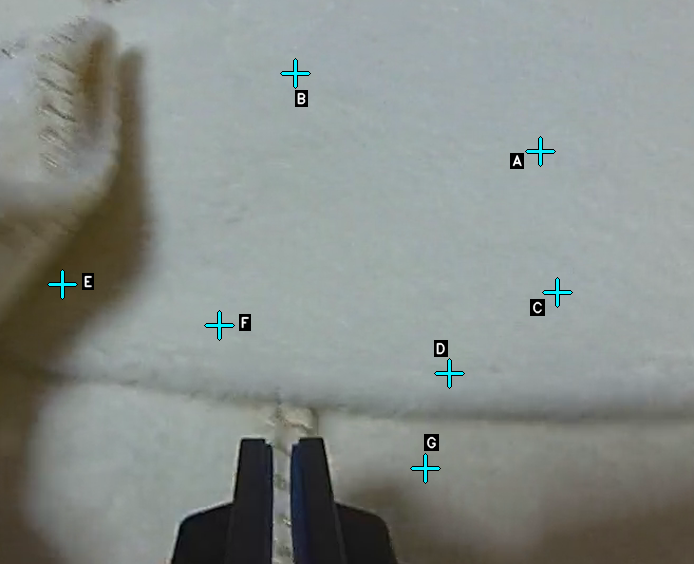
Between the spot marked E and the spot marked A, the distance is 15 cm.
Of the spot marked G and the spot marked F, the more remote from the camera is the spot marked F.
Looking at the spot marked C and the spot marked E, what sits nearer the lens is the spot marked C.
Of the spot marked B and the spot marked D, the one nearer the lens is the spot marked D.
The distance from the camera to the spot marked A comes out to 18 cm.
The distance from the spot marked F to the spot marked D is 7 cm.
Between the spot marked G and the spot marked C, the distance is 6 cm.
